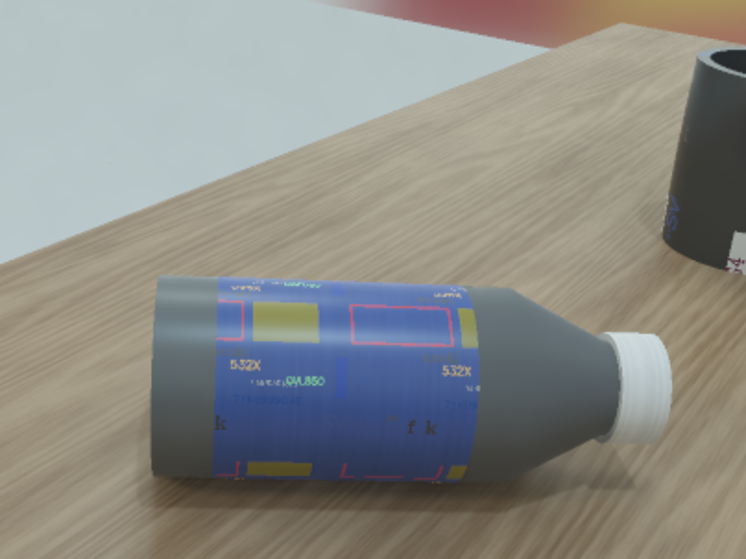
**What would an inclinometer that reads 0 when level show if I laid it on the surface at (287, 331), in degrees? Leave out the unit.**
34

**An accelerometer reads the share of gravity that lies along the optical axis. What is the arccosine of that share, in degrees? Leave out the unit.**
66

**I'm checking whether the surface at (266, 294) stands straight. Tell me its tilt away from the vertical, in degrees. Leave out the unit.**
85

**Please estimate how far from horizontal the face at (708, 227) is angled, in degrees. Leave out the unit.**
87

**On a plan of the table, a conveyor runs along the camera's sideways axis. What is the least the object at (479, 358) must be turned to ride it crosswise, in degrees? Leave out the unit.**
81

